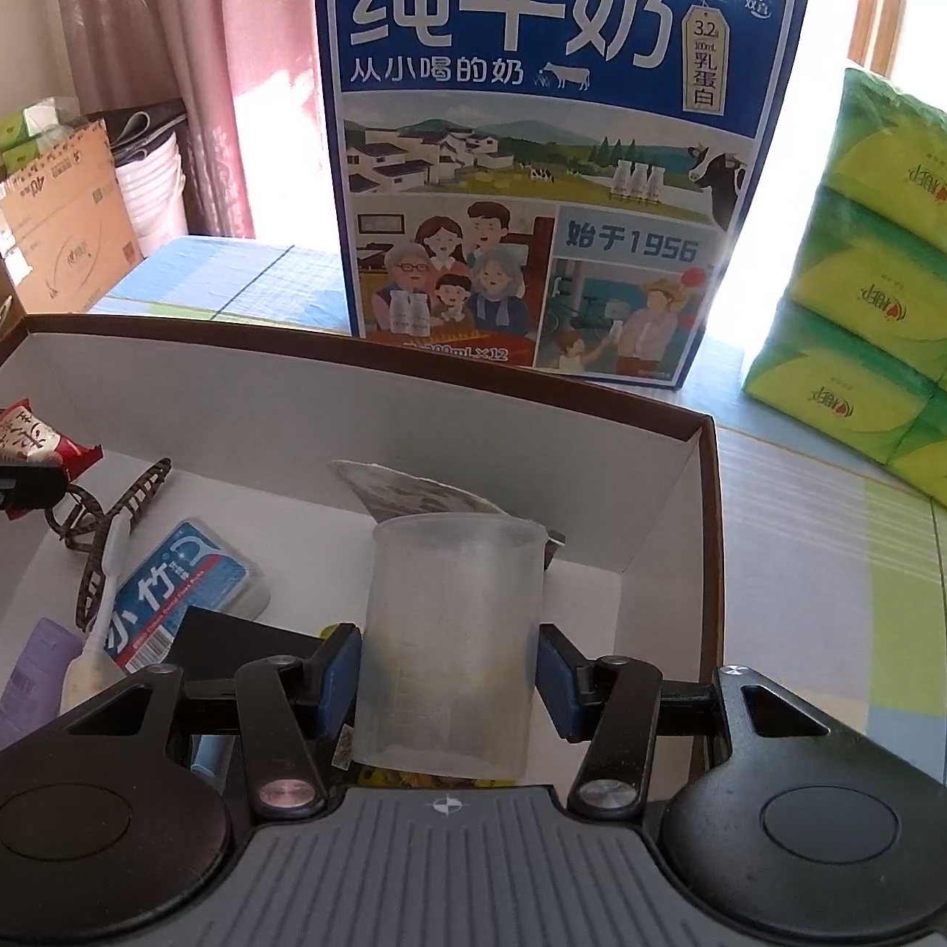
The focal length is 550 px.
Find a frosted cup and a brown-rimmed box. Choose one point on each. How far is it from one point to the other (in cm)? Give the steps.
Frosted cup: pixel (449, 641), depth ≈ 12.0 cm
Brown-rimmed box: pixel (250, 410), depth ≈ 23.7 cm
Gap across the image ≈ 11.7 cm
Depth gap = 23.7 − 12.0 = 11.7 cm
Total distance = √(gap across the image² + depth gap²) = √(11.7² + 11.7²) = 16.5 cm
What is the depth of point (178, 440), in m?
0.27
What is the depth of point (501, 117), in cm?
20.9
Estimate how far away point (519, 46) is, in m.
0.18
